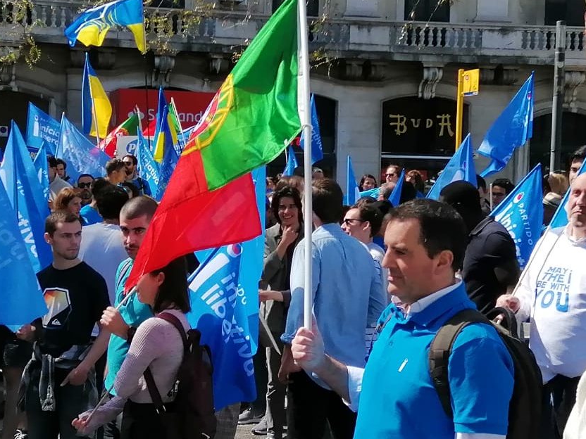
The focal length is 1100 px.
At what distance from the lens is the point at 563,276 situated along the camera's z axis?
16.1ft

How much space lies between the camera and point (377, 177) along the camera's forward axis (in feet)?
90.2

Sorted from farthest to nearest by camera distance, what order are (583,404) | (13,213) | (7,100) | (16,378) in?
1. (7,100)
2. (16,378)
3. (13,213)
4. (583,404)

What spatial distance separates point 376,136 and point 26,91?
850 cm

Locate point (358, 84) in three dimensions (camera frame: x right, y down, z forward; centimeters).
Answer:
(160, -330, 2679)

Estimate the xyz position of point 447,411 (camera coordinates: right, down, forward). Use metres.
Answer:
(0.41, 0.51, 2.94)

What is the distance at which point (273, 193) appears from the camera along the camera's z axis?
7.01m

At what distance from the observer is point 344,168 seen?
26518mm

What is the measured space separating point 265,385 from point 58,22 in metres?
16.7

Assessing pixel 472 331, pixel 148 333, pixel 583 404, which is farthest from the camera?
pixel 148 333

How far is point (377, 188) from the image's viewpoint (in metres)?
14.8

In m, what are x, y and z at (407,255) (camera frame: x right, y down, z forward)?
(0.32, 0.10, 3.07)

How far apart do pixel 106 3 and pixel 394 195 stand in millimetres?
5659

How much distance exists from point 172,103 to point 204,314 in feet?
26.9

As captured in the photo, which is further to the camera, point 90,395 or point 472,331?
point 90,395

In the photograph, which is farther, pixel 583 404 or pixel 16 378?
pixel 16 378

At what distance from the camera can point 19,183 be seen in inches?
256

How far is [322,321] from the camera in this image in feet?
18.4

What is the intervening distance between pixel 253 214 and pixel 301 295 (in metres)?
0.99

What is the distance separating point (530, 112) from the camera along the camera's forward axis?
485 inches

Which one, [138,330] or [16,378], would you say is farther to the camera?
[16,378]

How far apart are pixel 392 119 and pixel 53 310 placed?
73.8 feet

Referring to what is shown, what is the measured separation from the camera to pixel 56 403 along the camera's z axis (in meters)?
5.27
